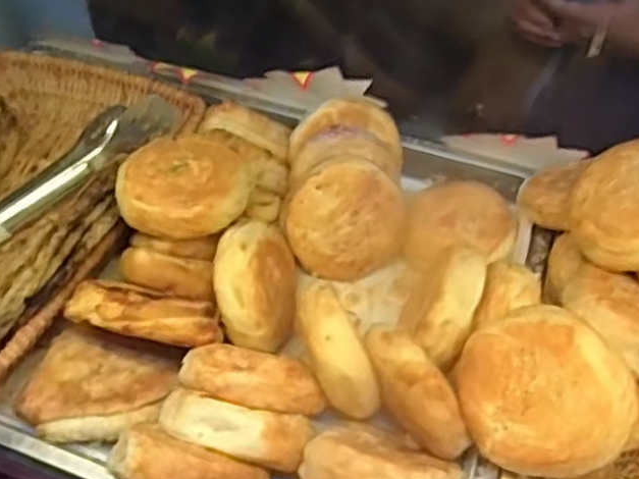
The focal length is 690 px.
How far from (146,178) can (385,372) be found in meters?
0.228

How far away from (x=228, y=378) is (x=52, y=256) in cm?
16.9

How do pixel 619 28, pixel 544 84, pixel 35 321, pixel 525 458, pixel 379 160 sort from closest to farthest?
pixel 525 458
pixel 35 321
pixel 379 160
pixel 619 28
pixel 544 84

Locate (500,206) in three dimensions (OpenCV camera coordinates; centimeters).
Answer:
(16.4, -3.0, 61.8)

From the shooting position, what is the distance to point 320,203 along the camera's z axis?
575 millimetres

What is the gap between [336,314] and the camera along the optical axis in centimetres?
46.5

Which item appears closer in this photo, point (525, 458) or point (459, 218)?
point (525, 458)

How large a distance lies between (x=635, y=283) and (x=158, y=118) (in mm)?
424

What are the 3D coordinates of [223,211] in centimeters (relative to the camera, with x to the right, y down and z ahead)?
(-7.1, -2.1, 51.8)

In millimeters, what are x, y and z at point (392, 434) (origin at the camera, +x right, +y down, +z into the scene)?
(52, 137, 488)

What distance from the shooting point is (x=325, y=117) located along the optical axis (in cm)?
61.7

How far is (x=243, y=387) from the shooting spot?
447mm

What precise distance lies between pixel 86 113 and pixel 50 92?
4.6 cm

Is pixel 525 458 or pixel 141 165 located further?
pixel 141 165

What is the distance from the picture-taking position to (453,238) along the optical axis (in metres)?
0.598

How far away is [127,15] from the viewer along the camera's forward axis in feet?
2.439

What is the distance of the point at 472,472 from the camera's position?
1.481 feet

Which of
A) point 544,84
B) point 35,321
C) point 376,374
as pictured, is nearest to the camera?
point 376,374

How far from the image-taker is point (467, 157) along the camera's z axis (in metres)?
0.648

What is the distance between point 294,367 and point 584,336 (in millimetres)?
184

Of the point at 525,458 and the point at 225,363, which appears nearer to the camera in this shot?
the point at 525,458

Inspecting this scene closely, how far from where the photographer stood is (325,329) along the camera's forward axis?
45.8 centimetres

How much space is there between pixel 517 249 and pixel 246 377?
0.869ft
